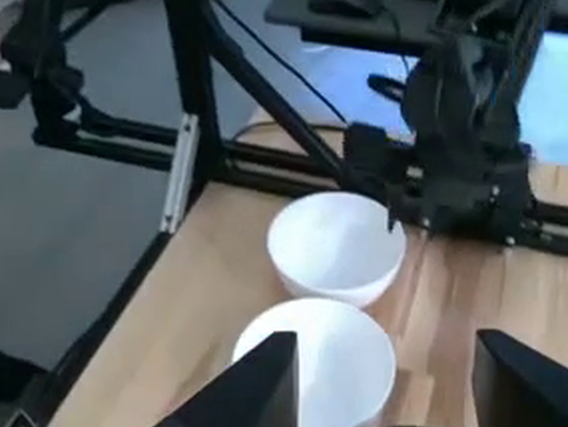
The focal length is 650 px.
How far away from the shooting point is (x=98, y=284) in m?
1.93

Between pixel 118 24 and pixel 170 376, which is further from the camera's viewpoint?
pixel 118 24

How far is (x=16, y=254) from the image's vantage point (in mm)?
2033

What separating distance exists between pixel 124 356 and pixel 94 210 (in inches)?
60.81

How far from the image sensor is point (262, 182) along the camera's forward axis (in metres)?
0.91

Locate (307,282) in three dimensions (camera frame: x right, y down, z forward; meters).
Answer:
(0.029, 0.080, 0.747)

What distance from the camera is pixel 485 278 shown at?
0.78m

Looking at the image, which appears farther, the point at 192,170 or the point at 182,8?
the point at 192,170

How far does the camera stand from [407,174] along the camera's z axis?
0.66m

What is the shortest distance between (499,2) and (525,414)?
52.7cm

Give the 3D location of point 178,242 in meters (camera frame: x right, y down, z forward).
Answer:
(-0.134, 0.038, 0.841)

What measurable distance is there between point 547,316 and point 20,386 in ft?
2.69

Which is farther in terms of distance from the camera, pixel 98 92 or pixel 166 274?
pixel 98 92

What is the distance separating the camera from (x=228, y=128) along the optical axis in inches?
40.48

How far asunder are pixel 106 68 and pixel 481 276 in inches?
95.69

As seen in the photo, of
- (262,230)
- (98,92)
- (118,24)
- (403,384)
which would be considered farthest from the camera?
(118,24)

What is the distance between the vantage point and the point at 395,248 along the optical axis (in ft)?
2.44

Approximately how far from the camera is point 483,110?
54.9 cm

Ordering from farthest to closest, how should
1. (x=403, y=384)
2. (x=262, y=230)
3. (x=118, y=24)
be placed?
(x=118, y=24), (x=262, y=230), (x=403, y=384)

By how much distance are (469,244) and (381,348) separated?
248mm

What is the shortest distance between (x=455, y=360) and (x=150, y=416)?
0.33 meters

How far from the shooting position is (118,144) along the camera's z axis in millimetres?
988

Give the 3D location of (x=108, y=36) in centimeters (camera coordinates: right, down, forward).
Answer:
(-80.6, -81.4, 309.1)
